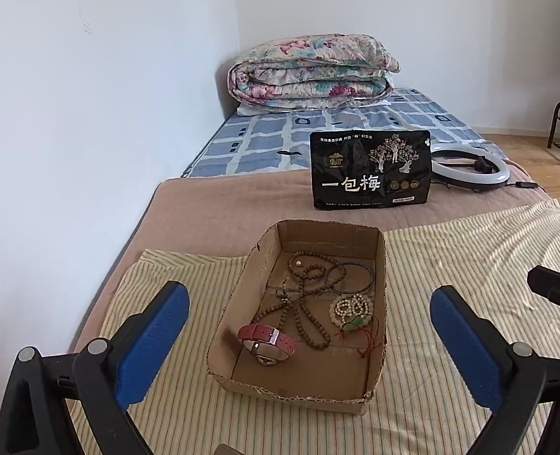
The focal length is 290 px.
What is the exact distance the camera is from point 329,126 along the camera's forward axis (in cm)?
98.0

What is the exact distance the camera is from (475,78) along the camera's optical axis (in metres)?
1.391

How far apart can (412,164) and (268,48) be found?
878mm

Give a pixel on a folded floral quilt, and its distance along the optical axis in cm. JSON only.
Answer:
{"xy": [309, 72], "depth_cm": 109.6}

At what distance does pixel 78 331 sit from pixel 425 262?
1.921 ft

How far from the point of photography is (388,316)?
1.153 ft

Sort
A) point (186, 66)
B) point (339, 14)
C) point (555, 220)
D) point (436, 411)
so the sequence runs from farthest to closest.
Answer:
1. point (339, 14)
2. point (186, 66)
3. point (555, 220)
4. point (436, 411)

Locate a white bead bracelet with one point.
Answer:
(351, 309)

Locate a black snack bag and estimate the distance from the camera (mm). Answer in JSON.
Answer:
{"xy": [368, 169], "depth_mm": 521}

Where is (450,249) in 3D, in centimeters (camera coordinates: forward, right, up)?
(42.3, 28.0, -4.1)

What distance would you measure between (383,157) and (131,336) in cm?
52.0

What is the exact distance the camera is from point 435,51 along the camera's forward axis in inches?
52.83

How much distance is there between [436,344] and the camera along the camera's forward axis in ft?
0.998

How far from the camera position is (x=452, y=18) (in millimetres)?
1185

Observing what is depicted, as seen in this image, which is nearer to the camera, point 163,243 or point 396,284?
point 396,284

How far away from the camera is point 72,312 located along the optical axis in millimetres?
384

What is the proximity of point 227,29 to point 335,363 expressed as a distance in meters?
1.488

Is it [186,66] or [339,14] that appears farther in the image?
[339,14]

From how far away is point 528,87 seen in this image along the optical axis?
51.98 inches

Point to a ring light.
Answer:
(470, 169)

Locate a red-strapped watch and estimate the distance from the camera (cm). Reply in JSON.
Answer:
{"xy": [266, 340], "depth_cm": 28.5}

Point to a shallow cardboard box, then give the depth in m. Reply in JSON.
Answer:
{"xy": [366, 268], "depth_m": 0.420}

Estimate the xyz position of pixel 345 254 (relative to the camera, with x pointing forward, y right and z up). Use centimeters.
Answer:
(44.6, 10.1, -4.3)
